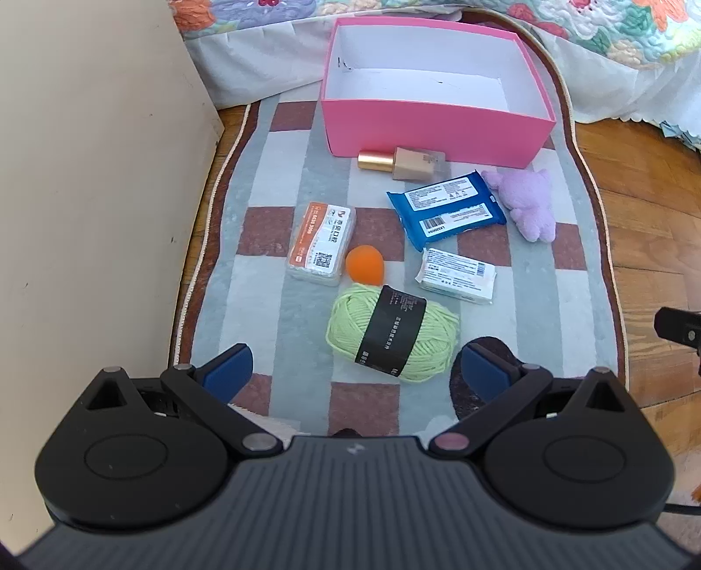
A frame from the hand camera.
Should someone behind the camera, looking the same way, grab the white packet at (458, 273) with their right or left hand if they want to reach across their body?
left
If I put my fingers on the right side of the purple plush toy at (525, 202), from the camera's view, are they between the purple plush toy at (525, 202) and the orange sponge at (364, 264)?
no
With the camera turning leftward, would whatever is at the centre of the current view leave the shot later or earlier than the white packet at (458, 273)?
later
